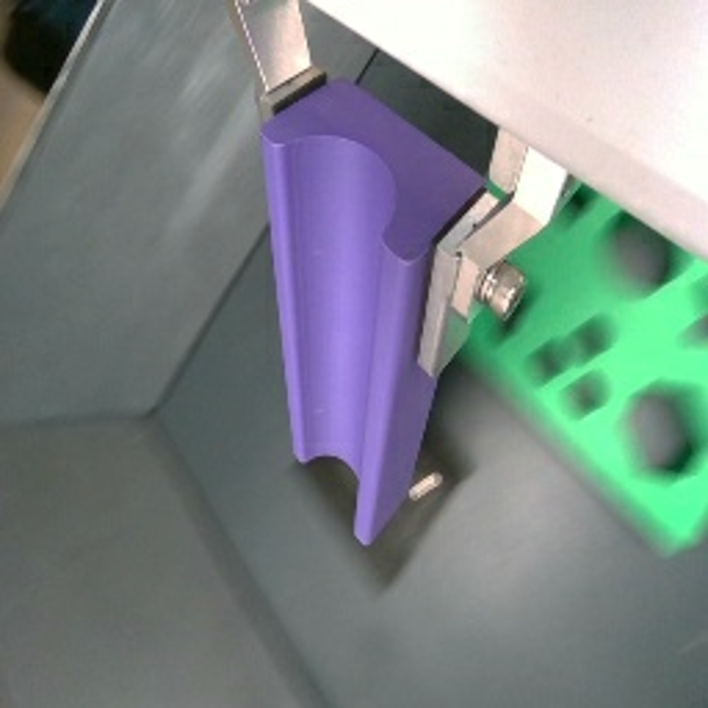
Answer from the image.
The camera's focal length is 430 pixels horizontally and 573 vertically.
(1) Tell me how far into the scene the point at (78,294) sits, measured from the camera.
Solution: Relative to the camera, the point at (78,294) sits at a depth of 45.5 centimetres.
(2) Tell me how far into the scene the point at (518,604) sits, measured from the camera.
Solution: Relative to the camera, the point at (518,604) sits at a depth of 36.6 centimetres.
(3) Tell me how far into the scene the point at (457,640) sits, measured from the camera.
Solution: Relative to the camera, the point at (457,640) sits at a depth of 38.0 centimetres.
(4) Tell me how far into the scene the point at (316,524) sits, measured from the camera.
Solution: Relative to the camera, the point at (316,524) sits at a depth of 43.4 centimetres.
